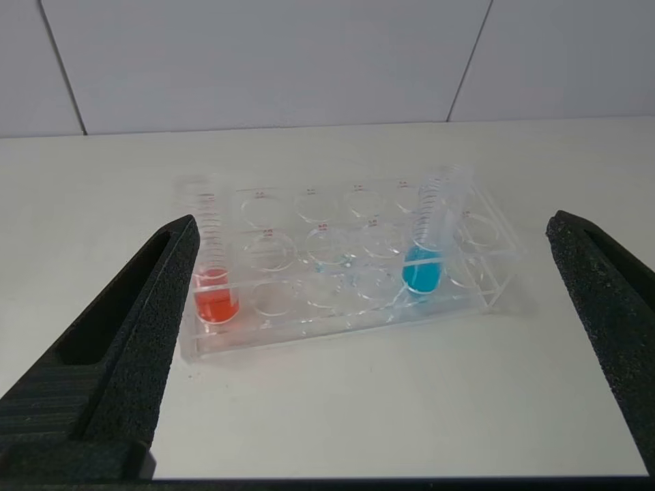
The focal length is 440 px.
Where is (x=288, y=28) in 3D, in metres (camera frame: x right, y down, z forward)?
(-0.036, -0.200, 0.404)

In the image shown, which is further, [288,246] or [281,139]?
[281,139]

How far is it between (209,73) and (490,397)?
0.373m

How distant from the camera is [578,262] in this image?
103 mm

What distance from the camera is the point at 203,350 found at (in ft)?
1.031

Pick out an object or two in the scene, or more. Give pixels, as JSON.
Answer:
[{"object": "clear tube rack", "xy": [345, 266]}]

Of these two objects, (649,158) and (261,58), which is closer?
(261,58)

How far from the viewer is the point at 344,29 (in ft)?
1.366

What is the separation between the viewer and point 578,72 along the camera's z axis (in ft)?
1.715

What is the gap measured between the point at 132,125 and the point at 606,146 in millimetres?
564

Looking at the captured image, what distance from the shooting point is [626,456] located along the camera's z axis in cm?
30.0

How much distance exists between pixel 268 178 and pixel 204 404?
0.225 m

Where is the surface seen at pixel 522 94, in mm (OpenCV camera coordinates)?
(239, -186, 530)

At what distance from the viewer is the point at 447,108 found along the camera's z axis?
0.519 metres

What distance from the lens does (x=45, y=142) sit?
1.408ft

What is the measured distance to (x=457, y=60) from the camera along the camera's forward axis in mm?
470

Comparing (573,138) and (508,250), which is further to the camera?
(573,138)

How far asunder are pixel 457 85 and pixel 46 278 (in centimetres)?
44.6
